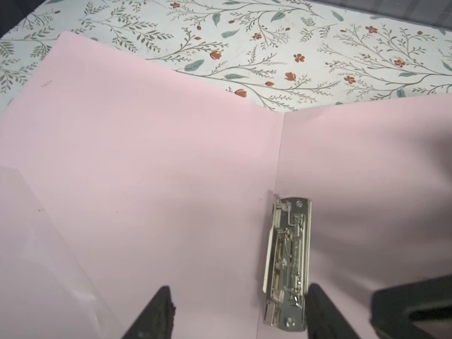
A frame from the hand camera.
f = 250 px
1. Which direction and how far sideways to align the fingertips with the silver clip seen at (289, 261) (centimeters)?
The horizontal offset in the image from the tool tip to the silver clip seen at (289, 261) is 4 centimetres to the right.
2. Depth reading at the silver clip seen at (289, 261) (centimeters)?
The camera sees the silver clip seen at (289, 261) at a depth of 20 centimetres.
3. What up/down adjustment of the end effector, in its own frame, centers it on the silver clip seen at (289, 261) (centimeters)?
The up/down move of the end effector in its own frame that lines it up with the silver clip seen at (289, 261) is 7 centimetres down.
